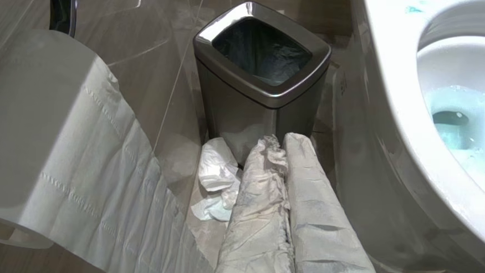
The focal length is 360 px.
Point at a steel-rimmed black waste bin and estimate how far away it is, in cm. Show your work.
Position in the image: (263, 59)
Endpoints: (253, 2), (277, 137)
Apparent size = √((277 - 253)² + (137 - 2)²) = 137 px
Real size ≈ 27.1 cm
Distance from the camera = focal length × real size / apparent size = 360 × 27.1 / 137 = 71.2 cm
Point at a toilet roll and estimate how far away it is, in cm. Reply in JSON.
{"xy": [43, 167], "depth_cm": 16.8}
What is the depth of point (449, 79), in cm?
60.7
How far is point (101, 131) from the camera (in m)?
0.212
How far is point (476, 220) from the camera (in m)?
0.352
